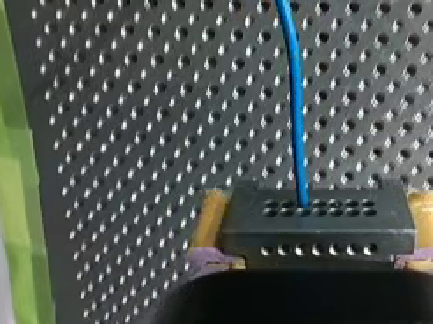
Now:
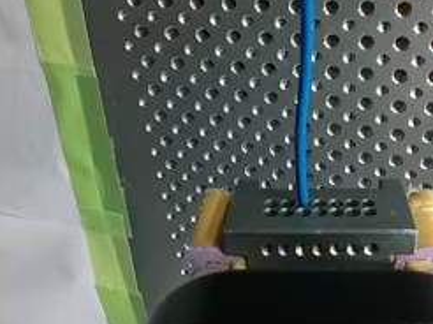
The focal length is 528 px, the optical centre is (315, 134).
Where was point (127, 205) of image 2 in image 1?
out of view
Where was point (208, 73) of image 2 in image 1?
[132, 254]
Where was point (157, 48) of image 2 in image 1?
[95, 234]
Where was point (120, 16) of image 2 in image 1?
[68, 212]
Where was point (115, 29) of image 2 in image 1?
[64, 220]
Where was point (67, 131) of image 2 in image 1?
[19, 292]
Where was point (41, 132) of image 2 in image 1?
out of view
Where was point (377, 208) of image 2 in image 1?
on the gripper
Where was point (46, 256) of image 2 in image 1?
out of view
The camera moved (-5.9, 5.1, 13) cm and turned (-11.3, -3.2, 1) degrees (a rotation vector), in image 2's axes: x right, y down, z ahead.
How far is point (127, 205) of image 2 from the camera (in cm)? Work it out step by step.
Same point in image 1: out of view, so can't triangulate
Depth by eye ≈ 41.5 cm
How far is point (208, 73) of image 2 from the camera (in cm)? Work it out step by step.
Same point in image 1: (132, 254)
Lens distortion: small
Corrected for the turn = (132, 254) rotated by (11.3, 3.2, -1) degrees = (170, 149)
Disparity in y = 149 - 73 = 76 px
Pixels from centre = 149 - 134 = 15 px
Depth = (focal length × move down - pixels from centre × move ahead) / disparity = (528 × 5.1 - 15 × 13) / 76 = (2692.8 - 195) / 76 = 2497.8 / 76 = 32.9 cm
